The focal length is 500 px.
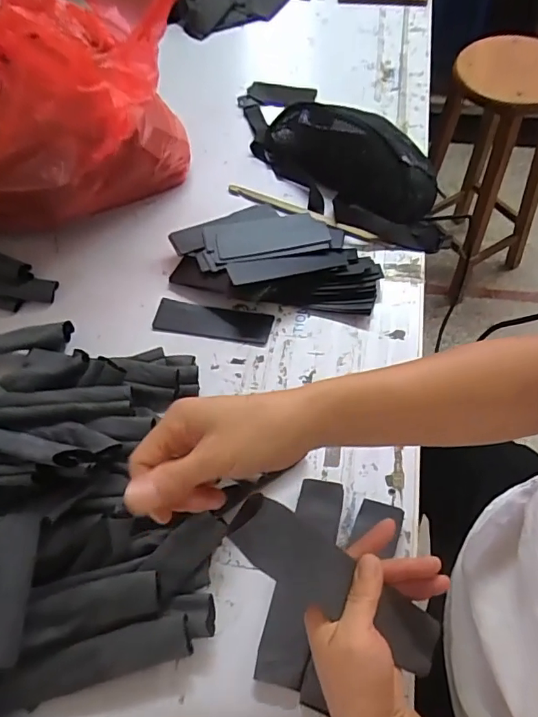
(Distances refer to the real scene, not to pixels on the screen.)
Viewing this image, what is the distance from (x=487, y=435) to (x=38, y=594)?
0.414 m

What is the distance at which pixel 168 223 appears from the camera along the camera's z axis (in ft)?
2.537

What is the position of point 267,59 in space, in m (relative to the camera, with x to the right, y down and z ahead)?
(0.002, -0.561, 1.000)

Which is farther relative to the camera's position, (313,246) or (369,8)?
(369,8)

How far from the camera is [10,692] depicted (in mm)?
433

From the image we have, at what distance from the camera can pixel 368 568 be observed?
1.133ft

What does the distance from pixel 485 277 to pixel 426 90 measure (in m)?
0.898

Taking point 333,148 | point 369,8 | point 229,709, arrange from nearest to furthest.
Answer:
point 229,709 → point 333,148 → point 369,8

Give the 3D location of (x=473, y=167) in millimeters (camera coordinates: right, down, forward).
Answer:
(690, -632, 1677)

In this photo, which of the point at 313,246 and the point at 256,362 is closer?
the point at 256,362

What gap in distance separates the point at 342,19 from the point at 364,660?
3.785 feet

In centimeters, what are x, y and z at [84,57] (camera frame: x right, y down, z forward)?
(-19.6, -32.3, 59.2)

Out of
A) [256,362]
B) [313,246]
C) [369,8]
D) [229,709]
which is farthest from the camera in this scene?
[369,8]

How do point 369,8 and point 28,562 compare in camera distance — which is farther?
point 369,8

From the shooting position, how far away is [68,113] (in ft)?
1.997

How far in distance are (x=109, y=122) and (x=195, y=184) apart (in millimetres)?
194

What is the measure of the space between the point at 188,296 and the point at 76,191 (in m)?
0.181

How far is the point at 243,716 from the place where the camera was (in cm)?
41.6

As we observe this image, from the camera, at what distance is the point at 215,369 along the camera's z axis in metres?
0.623

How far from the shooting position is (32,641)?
436 millimetres

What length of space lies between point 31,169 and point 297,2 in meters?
0.784

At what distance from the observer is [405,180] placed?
724 millimetres

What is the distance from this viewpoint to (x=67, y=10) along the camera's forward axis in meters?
0.636
